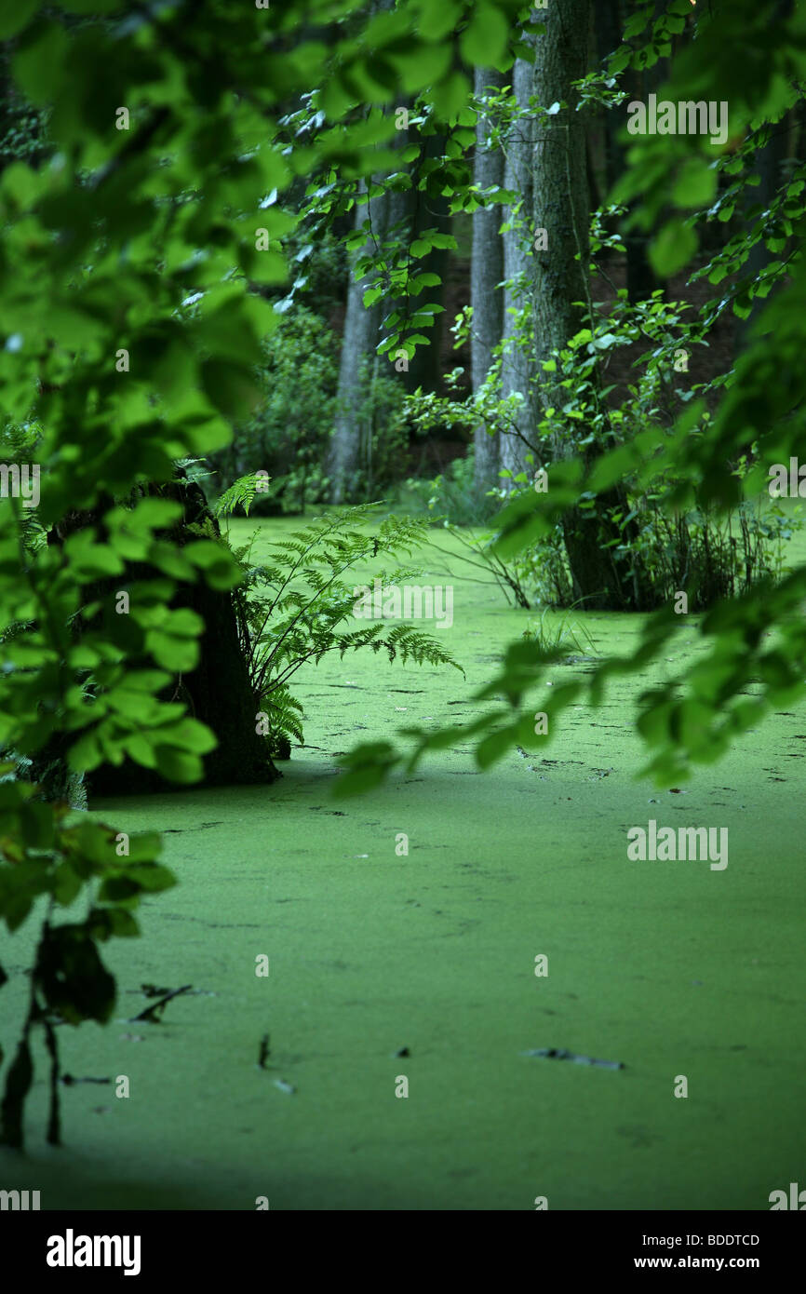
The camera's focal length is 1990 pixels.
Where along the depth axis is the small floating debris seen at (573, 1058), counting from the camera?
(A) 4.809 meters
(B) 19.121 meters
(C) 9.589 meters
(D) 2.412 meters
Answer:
(A) 4.809 meters
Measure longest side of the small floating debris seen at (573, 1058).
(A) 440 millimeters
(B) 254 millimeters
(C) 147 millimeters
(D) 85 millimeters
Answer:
(B) 254 millimeters
